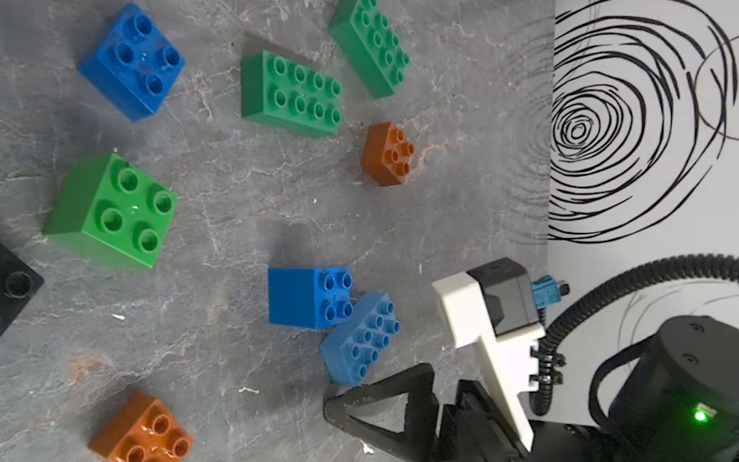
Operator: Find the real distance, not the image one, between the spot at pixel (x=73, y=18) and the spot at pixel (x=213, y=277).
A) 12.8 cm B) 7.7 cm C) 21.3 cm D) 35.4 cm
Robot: A)
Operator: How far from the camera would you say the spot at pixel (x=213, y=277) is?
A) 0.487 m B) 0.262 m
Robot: B)
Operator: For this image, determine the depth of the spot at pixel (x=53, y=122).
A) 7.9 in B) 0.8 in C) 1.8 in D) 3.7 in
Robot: A)
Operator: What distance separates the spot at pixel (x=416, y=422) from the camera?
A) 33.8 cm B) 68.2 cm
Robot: A)
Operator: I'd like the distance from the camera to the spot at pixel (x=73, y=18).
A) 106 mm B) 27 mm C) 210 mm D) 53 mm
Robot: C)
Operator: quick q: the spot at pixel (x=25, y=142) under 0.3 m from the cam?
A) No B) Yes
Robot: B)
